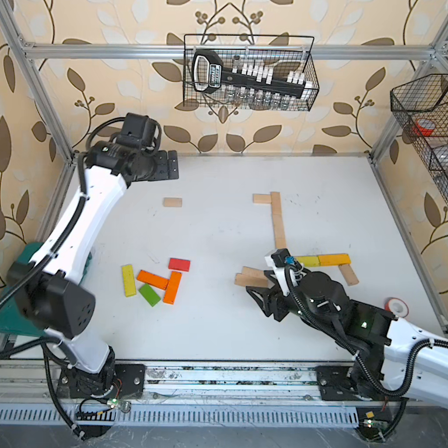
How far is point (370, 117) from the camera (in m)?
1.121
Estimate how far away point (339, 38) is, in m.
0.913
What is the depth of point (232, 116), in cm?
113.4
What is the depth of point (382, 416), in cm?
71.6
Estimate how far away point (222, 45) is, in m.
0.939
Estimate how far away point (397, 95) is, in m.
0.868
